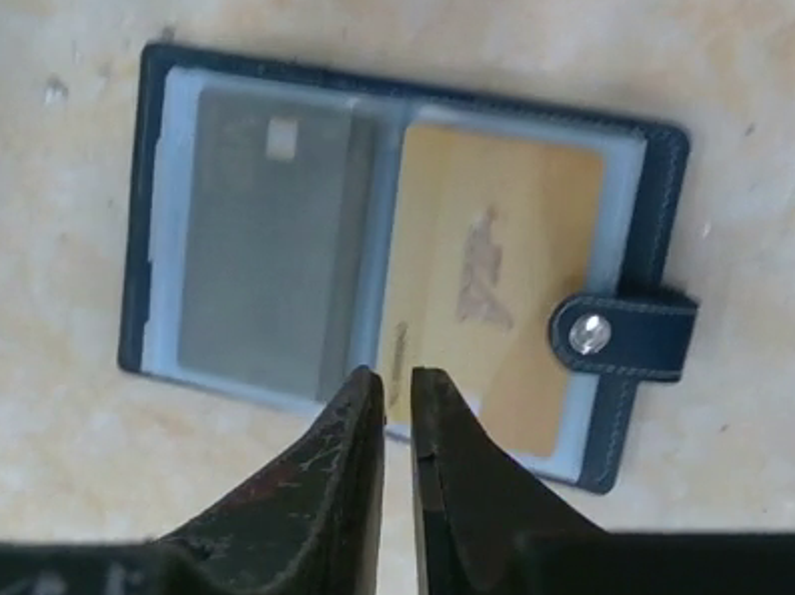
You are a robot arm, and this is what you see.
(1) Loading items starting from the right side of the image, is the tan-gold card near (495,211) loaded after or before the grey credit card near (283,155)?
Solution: before
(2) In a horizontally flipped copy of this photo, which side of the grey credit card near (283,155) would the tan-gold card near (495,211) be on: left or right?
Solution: left
